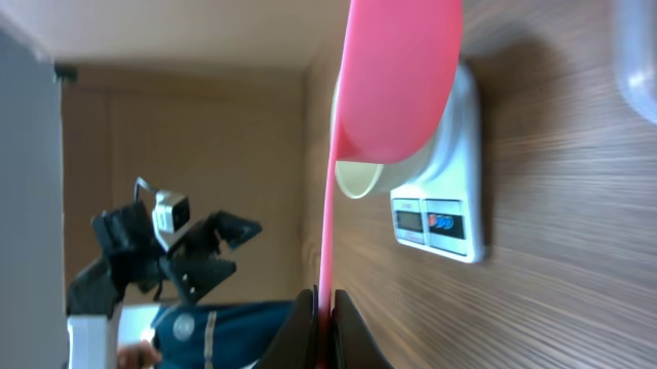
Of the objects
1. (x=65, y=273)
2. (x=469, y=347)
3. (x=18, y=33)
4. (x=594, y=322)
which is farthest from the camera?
(x=65, y=273)

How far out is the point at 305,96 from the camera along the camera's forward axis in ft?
3.73

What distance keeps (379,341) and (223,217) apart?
12.67 inches

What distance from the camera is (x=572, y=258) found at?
9.13 inches

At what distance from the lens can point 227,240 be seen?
1.713ft

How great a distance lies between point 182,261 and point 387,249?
293 millimetres

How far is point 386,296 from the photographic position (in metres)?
0.52

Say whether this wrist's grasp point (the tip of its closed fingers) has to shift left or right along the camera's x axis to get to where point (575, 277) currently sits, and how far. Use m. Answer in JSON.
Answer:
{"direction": "right", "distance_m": 0.174}

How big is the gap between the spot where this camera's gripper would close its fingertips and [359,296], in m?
0.56

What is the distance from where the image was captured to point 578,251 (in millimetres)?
227

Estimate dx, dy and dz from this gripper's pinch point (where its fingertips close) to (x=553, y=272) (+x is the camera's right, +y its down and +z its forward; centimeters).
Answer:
(17.0, 3.1, 15.0)

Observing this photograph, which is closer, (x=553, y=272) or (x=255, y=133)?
(x=553, y=272)

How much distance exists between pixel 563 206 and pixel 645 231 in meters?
0.05

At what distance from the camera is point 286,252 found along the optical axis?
1127 millimetres

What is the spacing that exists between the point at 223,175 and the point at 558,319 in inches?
38.98

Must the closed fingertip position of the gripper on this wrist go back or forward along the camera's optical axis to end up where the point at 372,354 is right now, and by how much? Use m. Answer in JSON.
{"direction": "back", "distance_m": 0.035}

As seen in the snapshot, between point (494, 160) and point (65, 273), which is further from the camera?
point (65, 273)

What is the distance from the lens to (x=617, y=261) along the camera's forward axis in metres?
0.20

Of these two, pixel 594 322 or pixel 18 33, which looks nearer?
pixel 594 322

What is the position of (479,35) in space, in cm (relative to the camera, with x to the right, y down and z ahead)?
(15.1, -14.5, 32.2)

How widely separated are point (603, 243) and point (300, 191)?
0.96 metres

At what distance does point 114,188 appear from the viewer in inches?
39.93

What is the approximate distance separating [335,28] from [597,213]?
724 mm

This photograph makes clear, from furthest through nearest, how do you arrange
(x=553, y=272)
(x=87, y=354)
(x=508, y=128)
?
(x=87, y=354) → (x=508, y=128) → (x=553, y=272)

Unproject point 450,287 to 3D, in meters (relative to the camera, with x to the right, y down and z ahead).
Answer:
(0.137, 0.114, 0.364)

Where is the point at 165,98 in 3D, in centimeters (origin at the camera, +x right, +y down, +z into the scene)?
(-50.8, -27.2, 105.7)

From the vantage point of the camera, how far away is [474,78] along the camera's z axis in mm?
329
